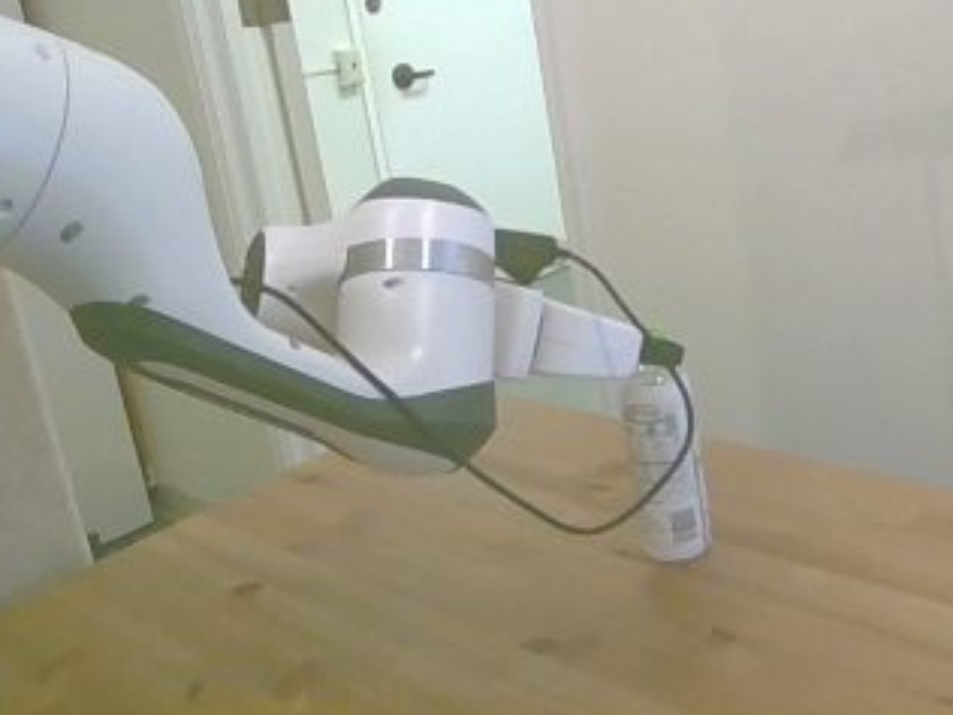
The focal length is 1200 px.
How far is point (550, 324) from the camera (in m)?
0.812
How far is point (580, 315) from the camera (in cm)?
81.4
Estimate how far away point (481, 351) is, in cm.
72.2
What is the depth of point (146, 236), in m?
0.554
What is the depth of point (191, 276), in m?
0.574
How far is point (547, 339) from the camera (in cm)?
81.1
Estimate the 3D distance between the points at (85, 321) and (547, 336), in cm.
31.4
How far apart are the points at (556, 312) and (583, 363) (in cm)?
4.0
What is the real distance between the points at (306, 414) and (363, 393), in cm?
3.5
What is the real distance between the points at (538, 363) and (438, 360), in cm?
12.6
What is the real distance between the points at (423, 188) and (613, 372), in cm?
19.3
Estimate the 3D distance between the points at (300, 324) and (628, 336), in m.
0.221
